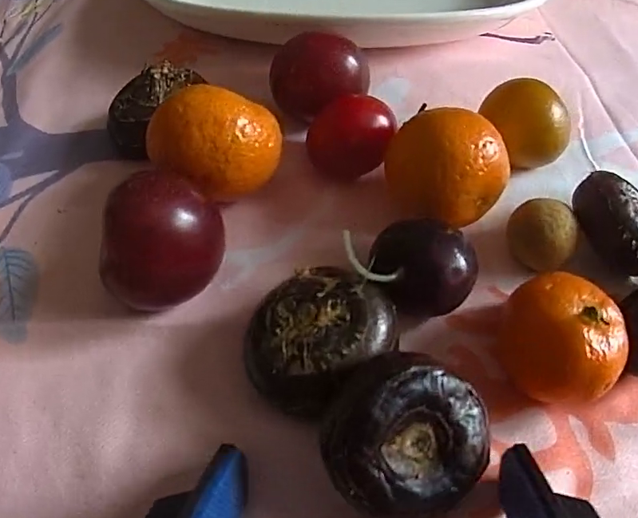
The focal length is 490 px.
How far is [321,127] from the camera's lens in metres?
0.165

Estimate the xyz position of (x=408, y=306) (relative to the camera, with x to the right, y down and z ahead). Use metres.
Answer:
(0.025, 0.013, 0.134)

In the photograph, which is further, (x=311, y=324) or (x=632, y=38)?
(x=632, y=38)

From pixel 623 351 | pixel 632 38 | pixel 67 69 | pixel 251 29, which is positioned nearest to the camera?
pixel 623 351

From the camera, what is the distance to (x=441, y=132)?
140 mm

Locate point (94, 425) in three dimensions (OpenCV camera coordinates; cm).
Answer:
(-6.6, 4.6, 12.6)

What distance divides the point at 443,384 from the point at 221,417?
6.2 cm

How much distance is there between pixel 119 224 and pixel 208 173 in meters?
0.033

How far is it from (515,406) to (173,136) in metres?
0.129

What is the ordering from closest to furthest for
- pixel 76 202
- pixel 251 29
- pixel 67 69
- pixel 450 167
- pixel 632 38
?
1. pixel 450 167
2. pixel 76 202
3. pixel 251 29
4. pixel 67 69
5. pixel 632 38

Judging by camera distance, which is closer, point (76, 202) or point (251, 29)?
point (76, 202)

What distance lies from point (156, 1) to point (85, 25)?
0.268 feet

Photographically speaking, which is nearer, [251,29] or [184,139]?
[184,139]

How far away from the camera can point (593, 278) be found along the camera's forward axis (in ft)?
0.494

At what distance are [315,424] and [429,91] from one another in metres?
0.153

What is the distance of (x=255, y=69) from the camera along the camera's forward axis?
216 millimetres

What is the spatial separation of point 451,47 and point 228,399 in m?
0.201

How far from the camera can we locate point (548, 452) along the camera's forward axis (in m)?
0.118

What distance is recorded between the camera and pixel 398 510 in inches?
3.85

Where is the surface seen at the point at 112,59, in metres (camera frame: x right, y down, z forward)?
(-0.110, -0.108, 0.229)

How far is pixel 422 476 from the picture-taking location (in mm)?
100

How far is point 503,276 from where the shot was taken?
0.152 meters

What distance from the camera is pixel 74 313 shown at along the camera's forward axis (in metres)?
0.148
